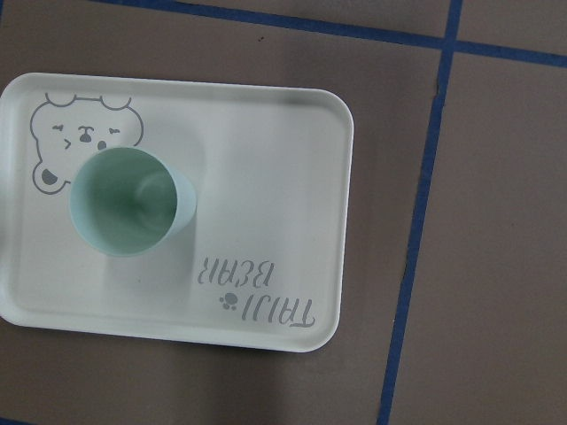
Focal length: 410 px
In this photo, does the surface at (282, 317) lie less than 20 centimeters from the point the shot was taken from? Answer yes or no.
no
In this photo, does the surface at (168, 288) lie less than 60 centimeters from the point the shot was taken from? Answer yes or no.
yes
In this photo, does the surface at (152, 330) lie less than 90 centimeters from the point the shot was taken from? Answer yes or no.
yes
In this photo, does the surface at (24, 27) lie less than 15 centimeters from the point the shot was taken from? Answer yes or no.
no
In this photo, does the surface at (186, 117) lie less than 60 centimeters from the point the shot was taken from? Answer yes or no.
yes
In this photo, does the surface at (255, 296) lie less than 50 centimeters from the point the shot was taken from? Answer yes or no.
yes
